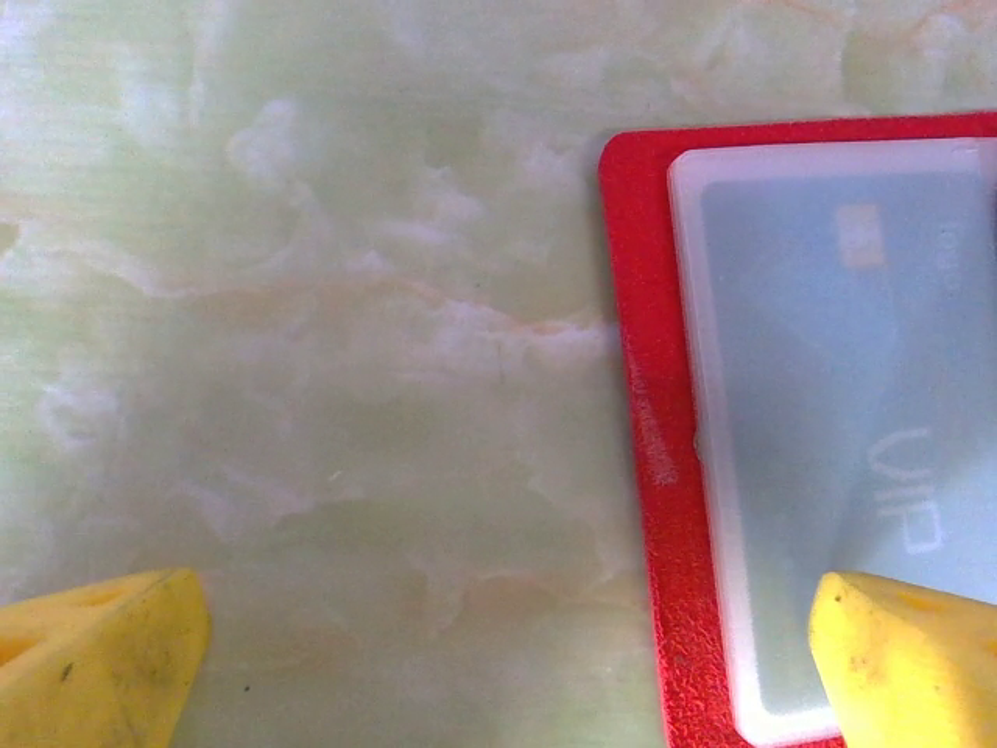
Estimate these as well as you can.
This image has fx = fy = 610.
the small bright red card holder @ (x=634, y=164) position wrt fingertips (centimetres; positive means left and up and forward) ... -2.1, 5.3, 4.0
